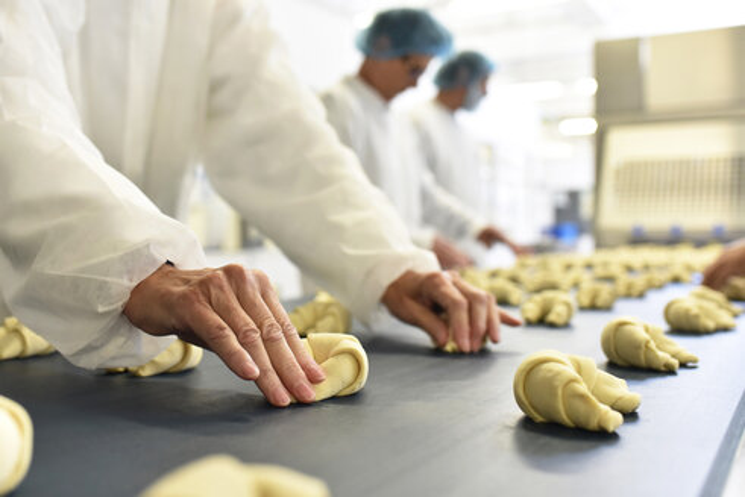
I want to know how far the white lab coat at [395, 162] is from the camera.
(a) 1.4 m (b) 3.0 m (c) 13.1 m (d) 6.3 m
b
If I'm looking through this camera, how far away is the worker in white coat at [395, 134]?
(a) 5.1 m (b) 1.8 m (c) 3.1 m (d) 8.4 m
c
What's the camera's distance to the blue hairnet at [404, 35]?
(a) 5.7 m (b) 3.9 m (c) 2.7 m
c
